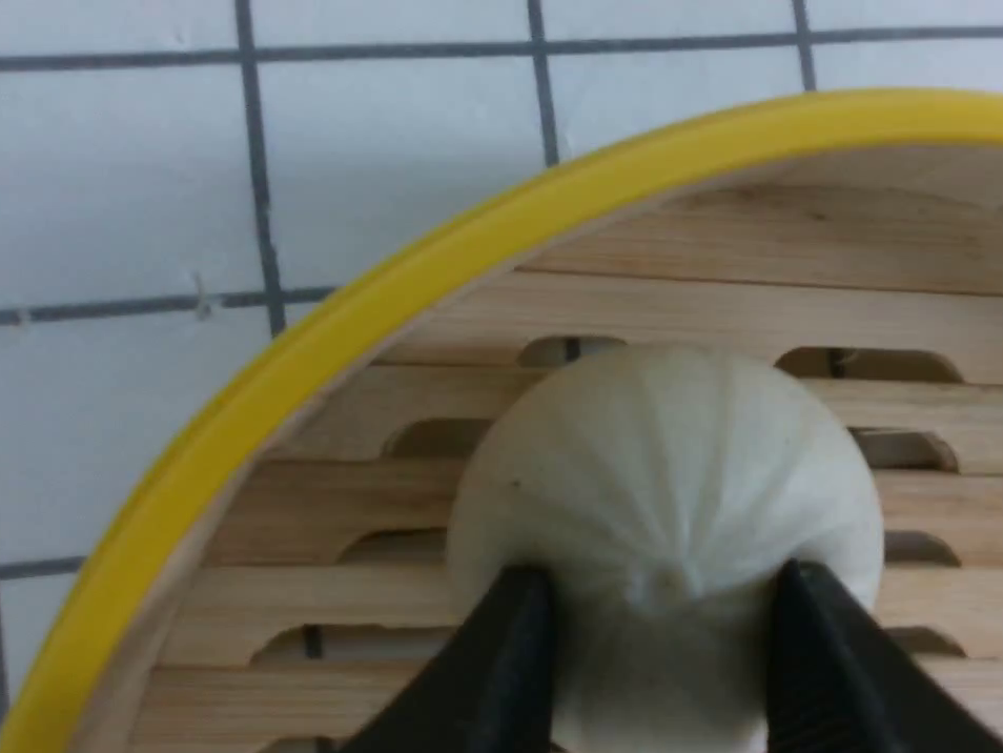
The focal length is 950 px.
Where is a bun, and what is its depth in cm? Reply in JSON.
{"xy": [667, 463], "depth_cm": 11.1}
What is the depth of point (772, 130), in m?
0.118
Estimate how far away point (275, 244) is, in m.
0.188
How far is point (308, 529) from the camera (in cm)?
13.9
